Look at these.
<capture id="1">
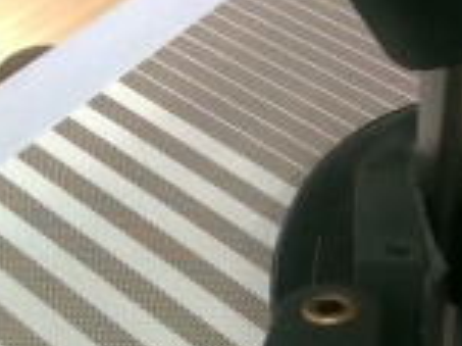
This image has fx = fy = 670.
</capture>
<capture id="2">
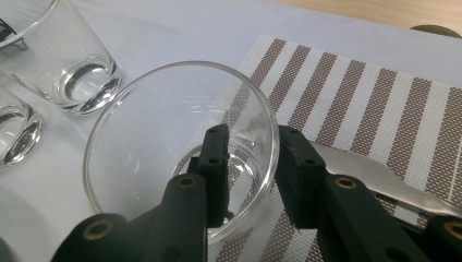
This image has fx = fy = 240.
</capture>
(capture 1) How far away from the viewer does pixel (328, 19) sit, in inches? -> Looks like 16.1 in.
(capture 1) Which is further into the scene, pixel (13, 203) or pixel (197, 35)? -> I'd go with pixel (197, 35).
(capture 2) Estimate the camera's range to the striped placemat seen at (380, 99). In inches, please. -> Around 6.7 in.
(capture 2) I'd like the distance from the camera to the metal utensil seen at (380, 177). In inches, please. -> 5.7 in from the camera.
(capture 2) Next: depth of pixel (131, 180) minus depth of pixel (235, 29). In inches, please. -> Looks like -3.5 in.
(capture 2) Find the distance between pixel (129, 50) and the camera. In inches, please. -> It's 9.6 in away.
